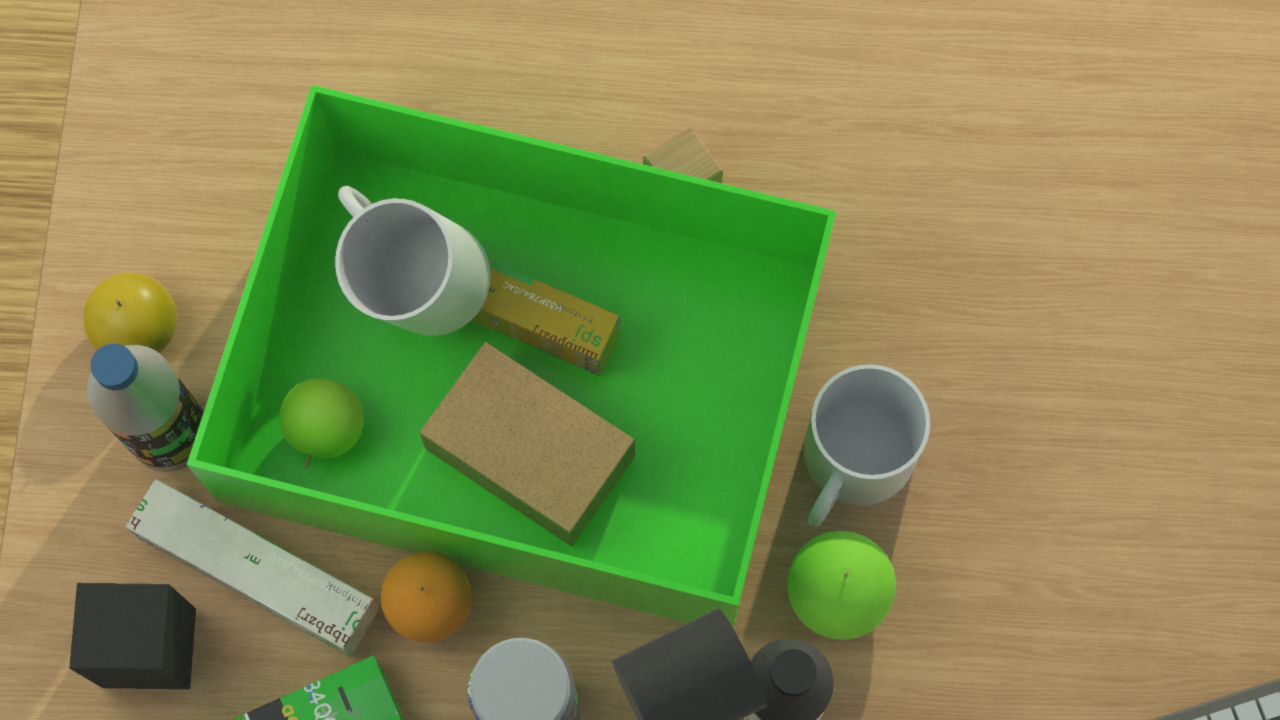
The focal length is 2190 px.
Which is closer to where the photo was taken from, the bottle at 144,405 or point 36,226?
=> That would be the bottle at 144,405.
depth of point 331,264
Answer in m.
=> That's 1.71 meters.
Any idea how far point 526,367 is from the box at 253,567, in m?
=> Somewhere around 0.26 meters.
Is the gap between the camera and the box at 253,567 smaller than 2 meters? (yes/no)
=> yes
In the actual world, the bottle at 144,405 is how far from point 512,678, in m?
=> roughly 0.32 meters
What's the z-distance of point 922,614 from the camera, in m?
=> It's about 1.63 meters away.
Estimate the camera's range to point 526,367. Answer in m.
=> Around 1.68 meters.
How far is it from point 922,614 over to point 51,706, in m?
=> About 0.65 meters, straight-line.
